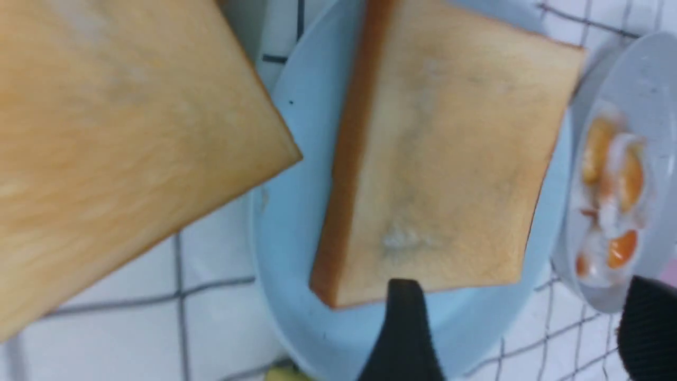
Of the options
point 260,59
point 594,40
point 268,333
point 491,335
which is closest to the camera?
point 260,59

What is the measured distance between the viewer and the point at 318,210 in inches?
8.33

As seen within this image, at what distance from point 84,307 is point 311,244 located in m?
0.09

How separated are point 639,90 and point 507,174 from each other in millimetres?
244

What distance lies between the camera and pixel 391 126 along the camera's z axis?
0.582ft

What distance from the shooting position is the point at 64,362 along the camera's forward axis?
168mm

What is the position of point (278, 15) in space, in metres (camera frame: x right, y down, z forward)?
(-0.025, -0.071, 0.189)

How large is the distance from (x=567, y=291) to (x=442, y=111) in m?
0.24

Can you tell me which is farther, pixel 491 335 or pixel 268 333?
pixel 491 335

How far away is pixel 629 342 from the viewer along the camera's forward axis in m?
0.11

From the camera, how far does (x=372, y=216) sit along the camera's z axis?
7.32 inches

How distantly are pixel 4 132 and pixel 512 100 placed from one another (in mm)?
189

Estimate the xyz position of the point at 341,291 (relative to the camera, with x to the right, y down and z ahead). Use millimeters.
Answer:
(0, 39, 198)

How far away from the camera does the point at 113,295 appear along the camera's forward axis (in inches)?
6.83

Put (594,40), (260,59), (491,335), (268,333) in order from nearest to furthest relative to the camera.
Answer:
(260,59) → (268,333) → (491,335) → (594,40)

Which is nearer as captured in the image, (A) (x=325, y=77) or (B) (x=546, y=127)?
(A) (x=325, y=77)

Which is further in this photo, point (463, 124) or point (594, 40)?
point (594, 40)

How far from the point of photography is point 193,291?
0.19 metres

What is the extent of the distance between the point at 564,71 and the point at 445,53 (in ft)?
0.26

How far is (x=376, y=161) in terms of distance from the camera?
0.18 metres

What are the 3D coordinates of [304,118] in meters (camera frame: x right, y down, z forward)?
(-0.016, -0.033, 0.200)

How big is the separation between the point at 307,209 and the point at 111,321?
0.09 metres

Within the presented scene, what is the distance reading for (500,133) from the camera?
215 millimetres
